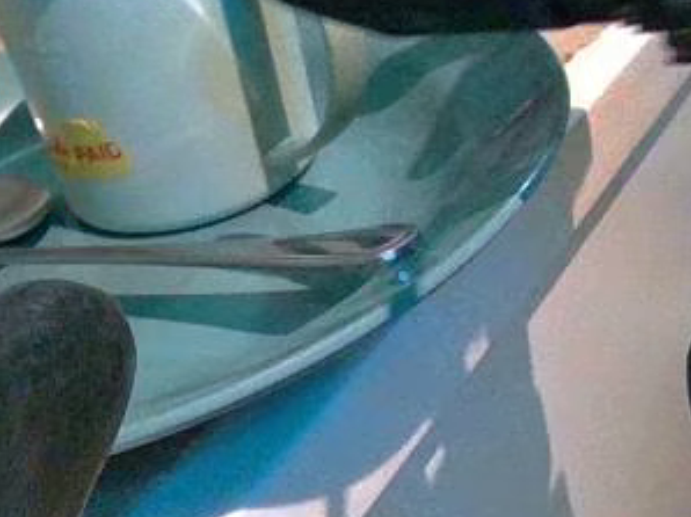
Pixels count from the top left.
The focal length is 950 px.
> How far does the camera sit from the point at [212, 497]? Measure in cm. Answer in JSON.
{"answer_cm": 17.6}
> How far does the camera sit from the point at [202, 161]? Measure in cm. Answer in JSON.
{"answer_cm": 23.8}
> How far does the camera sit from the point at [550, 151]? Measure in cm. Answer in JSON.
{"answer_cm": 18.5}
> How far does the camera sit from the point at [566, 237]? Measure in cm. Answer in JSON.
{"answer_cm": 28.5}
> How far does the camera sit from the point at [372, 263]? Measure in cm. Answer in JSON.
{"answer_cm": 18.8}
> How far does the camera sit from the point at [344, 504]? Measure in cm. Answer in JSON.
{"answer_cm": 19.6}
